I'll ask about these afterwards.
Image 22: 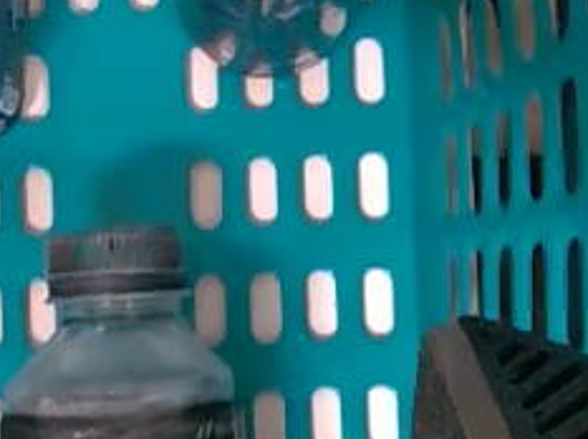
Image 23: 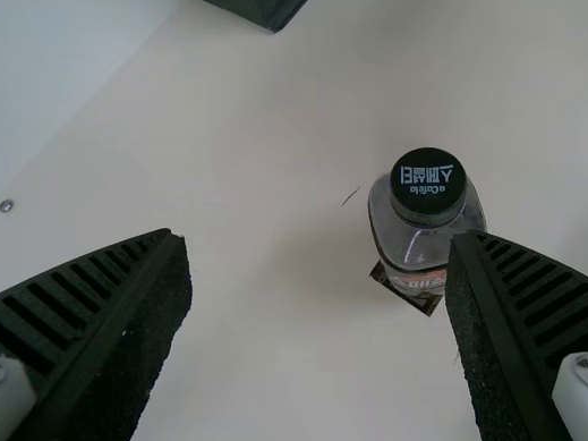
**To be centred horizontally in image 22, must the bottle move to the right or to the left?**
Right

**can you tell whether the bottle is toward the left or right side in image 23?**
Right

